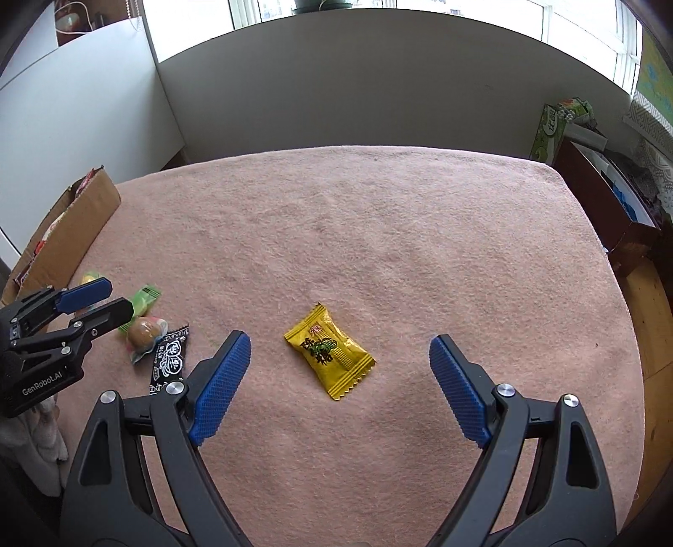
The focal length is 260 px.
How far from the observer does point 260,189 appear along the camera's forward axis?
0.223 meters

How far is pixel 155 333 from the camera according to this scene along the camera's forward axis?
0.431ft

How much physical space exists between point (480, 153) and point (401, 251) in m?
0.174

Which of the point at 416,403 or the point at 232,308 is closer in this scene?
the point at 416,403

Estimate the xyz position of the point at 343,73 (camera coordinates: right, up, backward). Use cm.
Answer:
(1.3, 46.5, -49.9)

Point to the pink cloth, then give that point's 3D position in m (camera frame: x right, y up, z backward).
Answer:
[379, 236], at (0.028, 0.020, -0.174)

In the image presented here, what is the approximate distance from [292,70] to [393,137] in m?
0.319

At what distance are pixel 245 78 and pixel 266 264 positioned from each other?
0.630 metres

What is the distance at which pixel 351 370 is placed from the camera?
0.119 meters

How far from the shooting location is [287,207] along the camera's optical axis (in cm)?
20.2

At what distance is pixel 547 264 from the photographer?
5.62 inches

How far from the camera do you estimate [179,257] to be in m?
0.184

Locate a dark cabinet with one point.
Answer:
(606, 198)

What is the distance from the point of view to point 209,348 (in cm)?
13.6

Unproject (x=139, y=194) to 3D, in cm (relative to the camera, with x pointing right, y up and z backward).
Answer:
(-26.8, 9.7, -26.6)

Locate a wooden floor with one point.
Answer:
(650, 337)

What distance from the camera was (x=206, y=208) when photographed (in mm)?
218

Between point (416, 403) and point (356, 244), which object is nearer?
point (416, 403)

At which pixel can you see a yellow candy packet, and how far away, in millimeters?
[330, 351], 123 millimeters

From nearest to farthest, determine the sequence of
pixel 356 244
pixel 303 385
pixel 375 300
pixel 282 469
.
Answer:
1. pixel 282 469
2. pixel 303 385
3. pixel 375 300
4. pixel 356 244

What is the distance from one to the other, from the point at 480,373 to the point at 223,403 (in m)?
0.095
